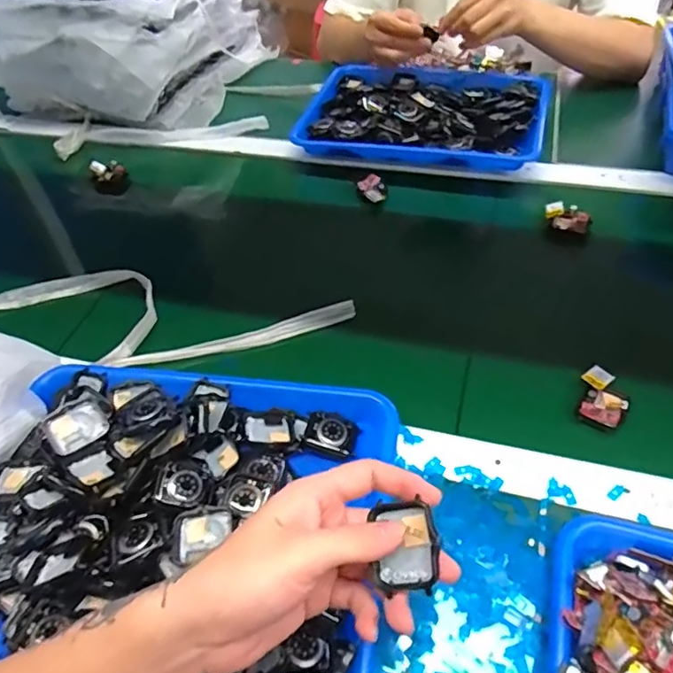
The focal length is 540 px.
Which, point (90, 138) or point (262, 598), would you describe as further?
point (90, 138)

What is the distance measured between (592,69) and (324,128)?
412mm

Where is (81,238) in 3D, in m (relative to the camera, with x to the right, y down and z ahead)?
(-0.517, -0.197, 1.102)

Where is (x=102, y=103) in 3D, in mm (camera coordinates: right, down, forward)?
(-353, -352, 825)

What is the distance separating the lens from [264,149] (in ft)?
2.574

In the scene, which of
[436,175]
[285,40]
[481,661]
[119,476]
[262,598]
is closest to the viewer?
[262,598]

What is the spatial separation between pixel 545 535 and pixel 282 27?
8.553 feet

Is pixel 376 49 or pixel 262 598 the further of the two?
pixel 376 49

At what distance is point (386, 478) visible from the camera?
30.1 centimetres

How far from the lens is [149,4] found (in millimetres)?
745

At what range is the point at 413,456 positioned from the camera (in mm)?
447

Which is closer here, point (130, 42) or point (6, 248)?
point (130, 42)

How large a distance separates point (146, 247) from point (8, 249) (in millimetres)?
277

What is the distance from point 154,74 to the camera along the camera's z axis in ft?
2.461

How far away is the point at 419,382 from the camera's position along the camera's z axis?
539 mm

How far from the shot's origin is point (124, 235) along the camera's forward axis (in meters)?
1.154

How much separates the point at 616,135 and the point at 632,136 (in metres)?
0.024

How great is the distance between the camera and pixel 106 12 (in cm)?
73.8

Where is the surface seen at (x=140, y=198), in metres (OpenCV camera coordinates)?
(-0.360, -0.252, 0.999)

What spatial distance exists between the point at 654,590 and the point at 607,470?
11.9 centimetres

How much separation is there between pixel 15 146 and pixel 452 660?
1.004 meters

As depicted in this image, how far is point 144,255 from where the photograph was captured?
122.6cm

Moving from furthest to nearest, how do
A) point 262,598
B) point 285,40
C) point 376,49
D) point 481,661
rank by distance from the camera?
point 285,40
point 376,49
point 481,661
point 262,598
